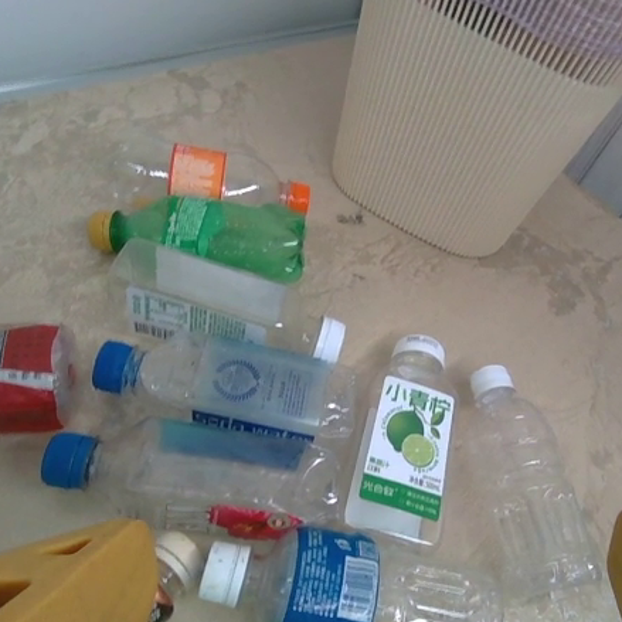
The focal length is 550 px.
[request] Sweeping across the picture rightward, which of the green bottle @ (257, 240) or the white-capped bottle @ (396, 499) gets touched first?
[reply] The green bottle.
[request] A crop window is centered on the white-capped bottle @ (396, 499). To re-center it on the green bottle @ (257, 240), which way should it slide, left or right?
[reply] Left.
